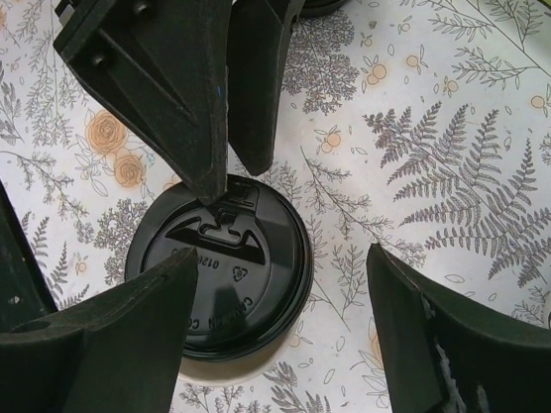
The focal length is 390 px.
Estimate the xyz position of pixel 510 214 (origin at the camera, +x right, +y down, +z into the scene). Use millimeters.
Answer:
(158, 5, 255)

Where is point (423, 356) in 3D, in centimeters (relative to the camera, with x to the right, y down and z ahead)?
(3.4, 3.5, 8.8)

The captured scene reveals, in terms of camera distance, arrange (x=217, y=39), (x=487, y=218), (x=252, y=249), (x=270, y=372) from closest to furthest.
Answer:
(x=217, y=39)
(x=252, y=249)
(x=487, y=218)
(x=270, y=372)

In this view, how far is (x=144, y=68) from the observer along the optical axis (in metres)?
0.152

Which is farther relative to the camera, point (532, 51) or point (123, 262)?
point (123, 262)

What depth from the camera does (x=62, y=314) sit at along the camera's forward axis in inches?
3.35

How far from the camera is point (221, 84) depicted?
15.1 cm

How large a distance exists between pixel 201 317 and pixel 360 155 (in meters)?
0.170

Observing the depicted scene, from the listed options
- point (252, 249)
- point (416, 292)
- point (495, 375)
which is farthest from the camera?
point (252, 249)

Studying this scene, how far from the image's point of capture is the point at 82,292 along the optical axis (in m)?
0.329

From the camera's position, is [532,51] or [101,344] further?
[532,51]

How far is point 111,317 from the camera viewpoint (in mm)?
82

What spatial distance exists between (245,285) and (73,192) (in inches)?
9.39

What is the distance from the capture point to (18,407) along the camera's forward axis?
0.186ft

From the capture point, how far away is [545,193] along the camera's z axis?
0.251 meters

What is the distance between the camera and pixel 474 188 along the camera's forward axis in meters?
0.262

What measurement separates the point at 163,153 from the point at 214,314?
73 millimetres

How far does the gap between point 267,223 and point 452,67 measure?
19.3 centimetres

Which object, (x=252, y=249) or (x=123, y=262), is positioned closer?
(x=252, y=249)

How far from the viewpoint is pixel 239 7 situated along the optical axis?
0.191m

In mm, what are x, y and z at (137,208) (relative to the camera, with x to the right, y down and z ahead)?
(-113, 2, 322)

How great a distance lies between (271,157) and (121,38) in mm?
94

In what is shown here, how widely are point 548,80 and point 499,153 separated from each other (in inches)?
2.30
